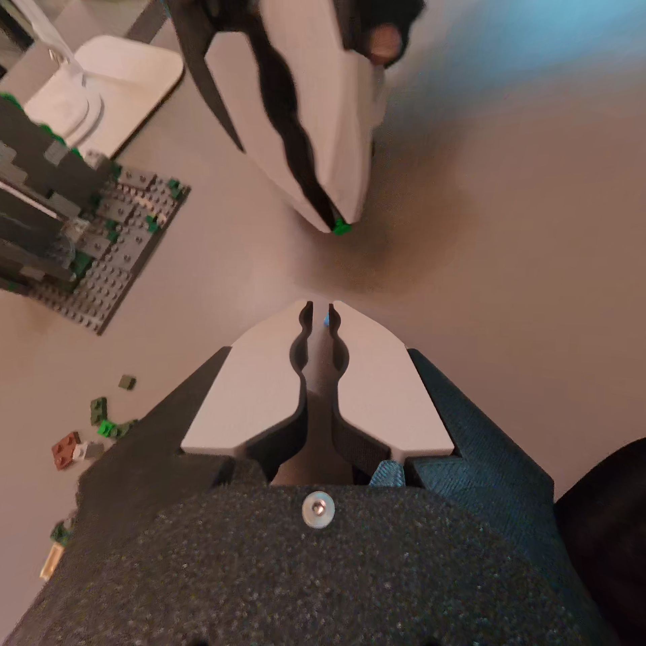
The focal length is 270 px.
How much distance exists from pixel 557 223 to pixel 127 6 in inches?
20.06

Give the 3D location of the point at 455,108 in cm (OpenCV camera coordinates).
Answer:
(9.0, -14.7, 18.6)

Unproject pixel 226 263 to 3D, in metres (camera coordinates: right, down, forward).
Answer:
(-0.066, -0.041, 0.187)

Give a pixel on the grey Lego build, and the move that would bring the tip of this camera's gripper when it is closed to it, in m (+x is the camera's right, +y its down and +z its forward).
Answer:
(70,223), offset (-0.202, -0.071, 0.074)

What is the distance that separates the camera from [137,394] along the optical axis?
0.172m

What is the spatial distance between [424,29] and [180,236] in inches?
9.82

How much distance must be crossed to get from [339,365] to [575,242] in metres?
0.148

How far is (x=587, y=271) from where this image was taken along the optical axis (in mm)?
140

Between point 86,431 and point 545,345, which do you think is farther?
point 86,431

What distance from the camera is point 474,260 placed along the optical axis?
0.505 ft

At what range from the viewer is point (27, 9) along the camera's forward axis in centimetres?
24.3

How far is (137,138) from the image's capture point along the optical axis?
0.803ft

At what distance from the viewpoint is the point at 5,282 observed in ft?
0.641

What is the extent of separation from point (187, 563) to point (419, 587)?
0.036 m

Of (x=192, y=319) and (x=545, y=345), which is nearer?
(x=545, y=345)

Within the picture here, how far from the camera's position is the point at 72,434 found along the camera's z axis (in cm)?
16.8

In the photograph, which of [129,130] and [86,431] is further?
[129,130]

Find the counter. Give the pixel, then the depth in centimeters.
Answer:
(489, 314), 14.4 centimeters

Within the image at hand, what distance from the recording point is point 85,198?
0.221 metres
